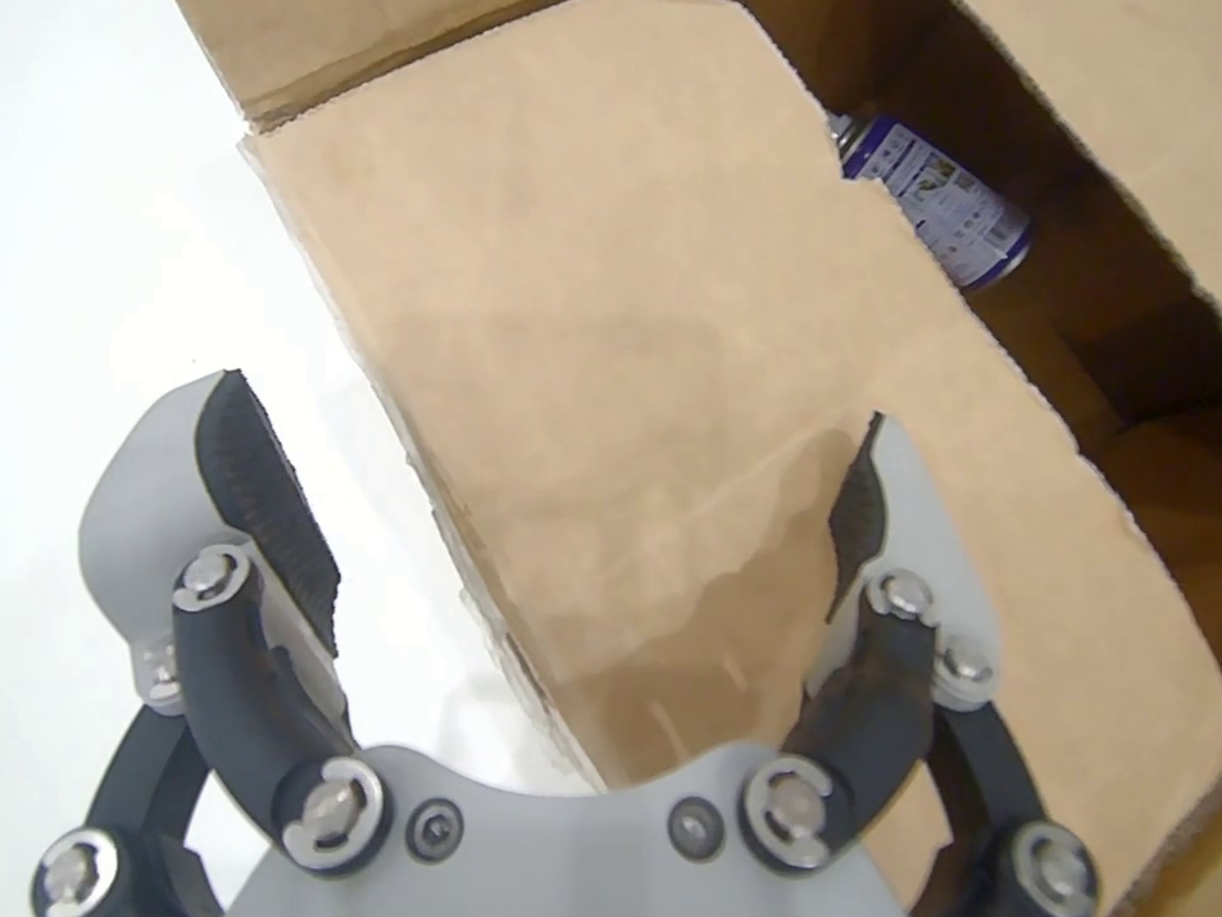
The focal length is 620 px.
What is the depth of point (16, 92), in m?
0.30
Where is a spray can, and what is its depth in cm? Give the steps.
Pixel: (941, 212)
Edges: (854, 116), (1011, 270)
Size in pixels = sqrt((1011 - 854)^2 + (270 - 116)^2) = 220 px
Actual size: about 10.7 cm
Distance from the camera = focal length * actual size / size in pixels = 620 * 10.7 / 220 = 30.2 cm
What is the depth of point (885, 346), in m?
0.14
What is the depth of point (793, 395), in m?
0.14
